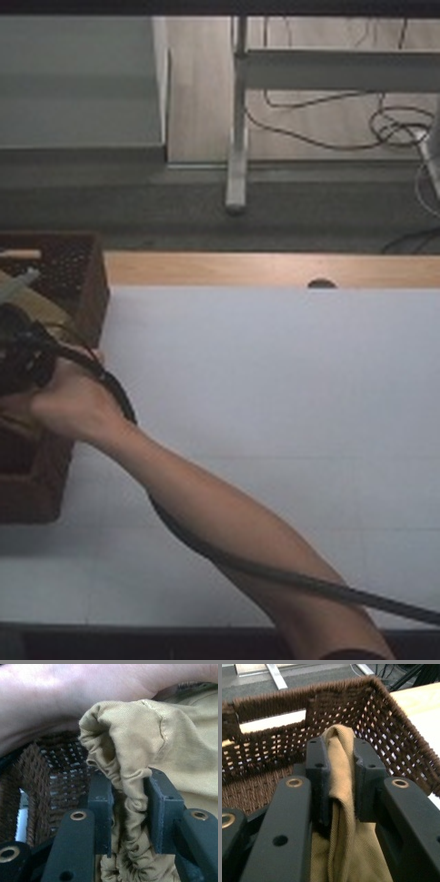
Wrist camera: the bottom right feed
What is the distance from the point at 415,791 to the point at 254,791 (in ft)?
0.762

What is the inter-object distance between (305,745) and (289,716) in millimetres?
108

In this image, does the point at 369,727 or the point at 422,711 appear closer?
the point at 369,727

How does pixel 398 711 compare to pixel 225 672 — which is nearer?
pixel 398 711

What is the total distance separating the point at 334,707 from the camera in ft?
0.841

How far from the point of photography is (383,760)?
265 mm

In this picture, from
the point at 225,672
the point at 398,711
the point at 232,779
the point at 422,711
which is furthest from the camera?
the point at 225,672

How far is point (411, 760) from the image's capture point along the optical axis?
8.89 inches

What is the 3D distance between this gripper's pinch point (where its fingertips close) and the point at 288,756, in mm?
202

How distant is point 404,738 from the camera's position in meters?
0.228

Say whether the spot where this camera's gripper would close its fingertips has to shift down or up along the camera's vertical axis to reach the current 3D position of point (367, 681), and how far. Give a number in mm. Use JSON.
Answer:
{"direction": "up", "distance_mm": 108}

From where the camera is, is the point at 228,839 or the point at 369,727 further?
the point at 369,727

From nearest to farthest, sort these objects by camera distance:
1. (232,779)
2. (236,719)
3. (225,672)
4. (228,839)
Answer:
(228,839)
(236,719)
(232,779)
(225,672)

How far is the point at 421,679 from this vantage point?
156.8cm

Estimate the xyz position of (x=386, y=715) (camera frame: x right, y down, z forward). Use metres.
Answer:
(0.068, -0.070, 0.242)

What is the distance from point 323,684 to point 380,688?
70 millimetres

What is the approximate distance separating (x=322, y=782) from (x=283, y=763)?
224mm

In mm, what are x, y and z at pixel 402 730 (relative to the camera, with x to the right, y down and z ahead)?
(81, -48, 227)

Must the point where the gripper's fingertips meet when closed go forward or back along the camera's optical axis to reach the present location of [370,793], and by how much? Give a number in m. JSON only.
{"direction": "back", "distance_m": 0.025}

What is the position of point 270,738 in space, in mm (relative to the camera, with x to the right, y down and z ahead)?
(-78, -45, 249)

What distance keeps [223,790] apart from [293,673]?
1.580m

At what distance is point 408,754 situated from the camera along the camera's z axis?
22.8 cm

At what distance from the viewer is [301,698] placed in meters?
0.219

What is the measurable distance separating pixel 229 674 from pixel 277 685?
1.234 ft

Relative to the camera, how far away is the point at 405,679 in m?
1.503

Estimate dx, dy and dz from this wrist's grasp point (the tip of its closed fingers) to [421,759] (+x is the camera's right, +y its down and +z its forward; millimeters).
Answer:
(96, -9, 106)

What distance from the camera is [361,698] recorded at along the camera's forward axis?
0.854 feet
